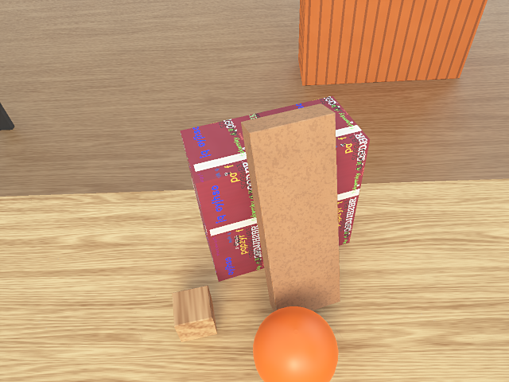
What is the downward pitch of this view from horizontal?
46 deg.

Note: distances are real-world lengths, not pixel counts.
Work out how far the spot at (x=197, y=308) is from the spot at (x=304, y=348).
8.9 cm.

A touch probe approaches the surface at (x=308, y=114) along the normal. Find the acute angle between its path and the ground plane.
75 deg.

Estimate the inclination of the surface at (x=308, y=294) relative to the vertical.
15 deg.

